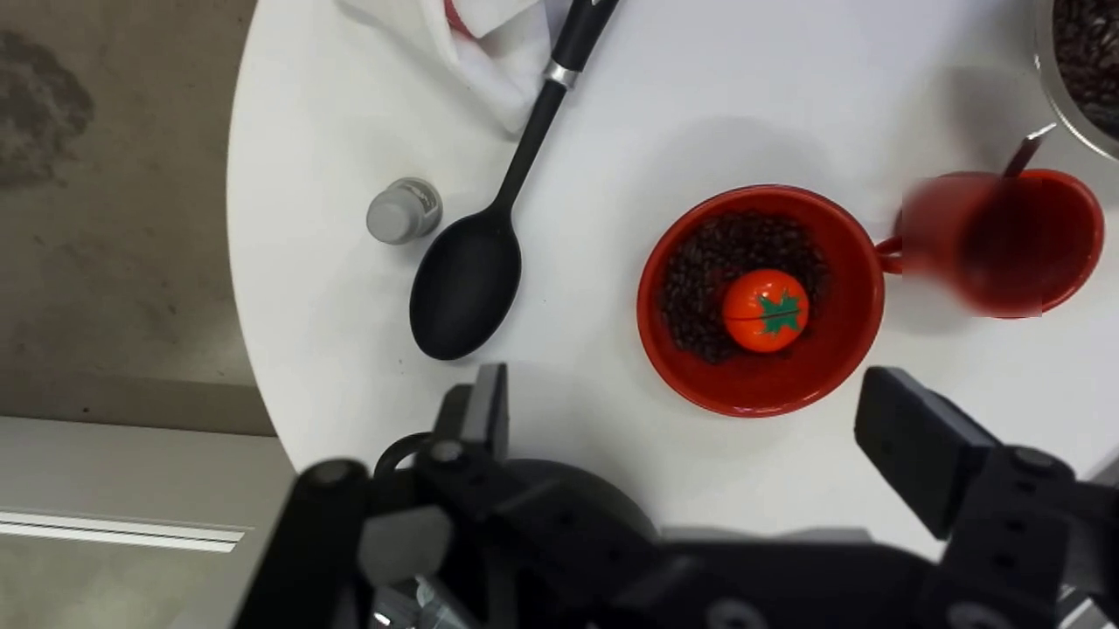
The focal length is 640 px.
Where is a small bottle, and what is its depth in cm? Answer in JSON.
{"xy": [406, 208], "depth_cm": 43.0}
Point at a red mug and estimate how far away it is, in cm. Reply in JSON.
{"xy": [1000, 234], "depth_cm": 44.0}
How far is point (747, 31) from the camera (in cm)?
44.0
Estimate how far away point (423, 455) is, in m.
0.12
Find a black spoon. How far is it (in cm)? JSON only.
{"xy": [468, 276], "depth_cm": 47.4}
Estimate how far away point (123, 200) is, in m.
1.29
